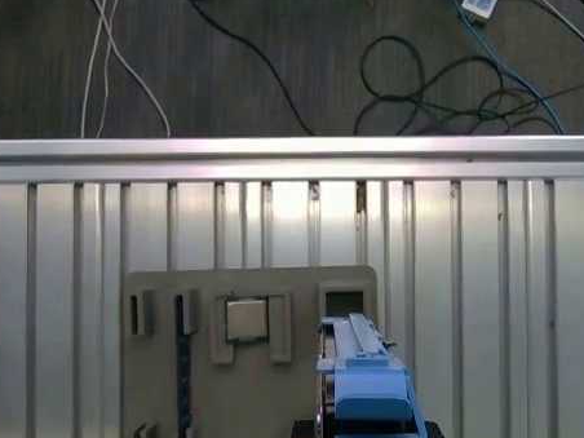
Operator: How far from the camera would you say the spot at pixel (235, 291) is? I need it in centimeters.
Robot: 42 centimeters
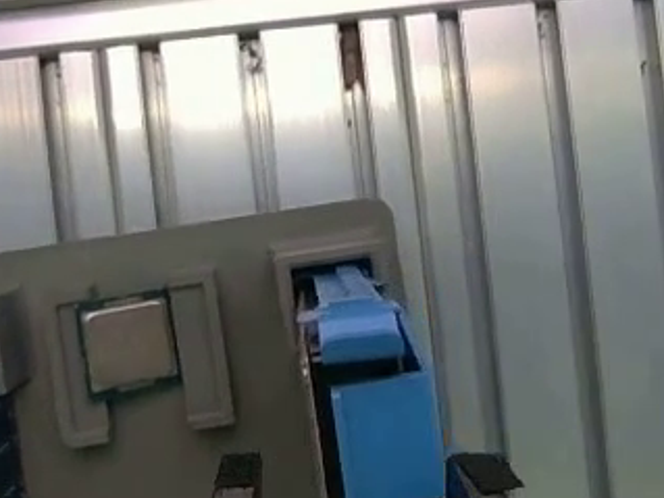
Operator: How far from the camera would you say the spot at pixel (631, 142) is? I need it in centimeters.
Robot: 33 centimeters
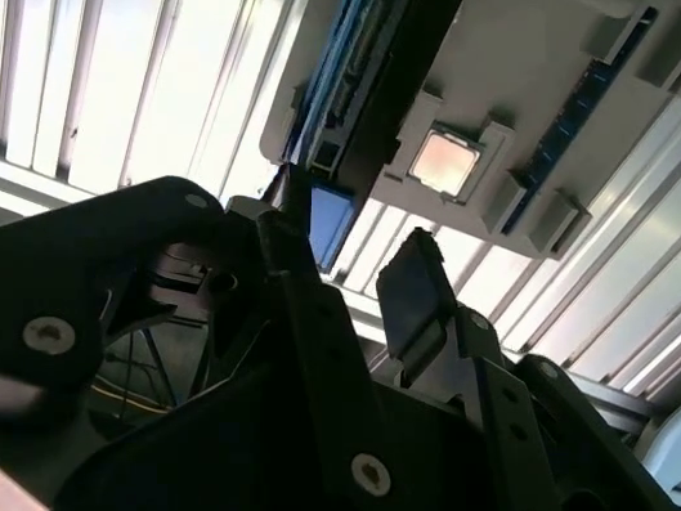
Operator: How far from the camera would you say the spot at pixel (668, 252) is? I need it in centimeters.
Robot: 36 centimeters
